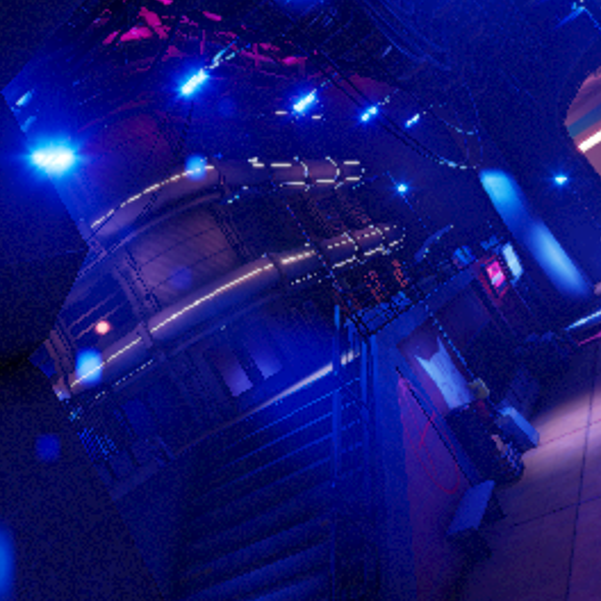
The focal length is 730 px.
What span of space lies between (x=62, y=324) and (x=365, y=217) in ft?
74.8

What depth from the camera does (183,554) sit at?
1840 cm

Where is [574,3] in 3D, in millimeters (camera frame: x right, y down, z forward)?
(12189, -13891, 36217)

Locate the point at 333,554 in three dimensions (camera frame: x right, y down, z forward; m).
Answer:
(0.39, 4.11, 12.61)

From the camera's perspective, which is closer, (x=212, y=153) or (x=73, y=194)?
(x=73, y=194)

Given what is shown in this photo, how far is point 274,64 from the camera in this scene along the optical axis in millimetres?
35254

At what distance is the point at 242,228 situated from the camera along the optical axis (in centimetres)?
3146

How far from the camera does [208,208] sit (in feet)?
96.4

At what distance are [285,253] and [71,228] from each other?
2760cm

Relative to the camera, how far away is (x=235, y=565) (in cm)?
1715

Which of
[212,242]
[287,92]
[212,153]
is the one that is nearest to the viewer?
[212,242]

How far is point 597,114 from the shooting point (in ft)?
238

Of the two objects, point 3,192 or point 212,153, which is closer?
point 3,192

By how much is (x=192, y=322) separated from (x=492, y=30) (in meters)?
15.2

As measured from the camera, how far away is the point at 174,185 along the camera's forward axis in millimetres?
27498

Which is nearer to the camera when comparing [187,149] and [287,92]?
[187,149]

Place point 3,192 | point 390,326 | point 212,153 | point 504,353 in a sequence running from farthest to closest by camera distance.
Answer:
point 212,153 > point 504,353 > point 390,326 > point 3,192

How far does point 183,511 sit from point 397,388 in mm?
6569

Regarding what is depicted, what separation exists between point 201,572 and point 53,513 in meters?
15.9

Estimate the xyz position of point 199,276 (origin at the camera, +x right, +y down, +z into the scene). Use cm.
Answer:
(-409, -97, 2798)

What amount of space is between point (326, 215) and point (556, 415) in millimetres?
20755

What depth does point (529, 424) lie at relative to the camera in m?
22.1

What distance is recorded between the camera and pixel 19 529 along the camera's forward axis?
2588 millimetres
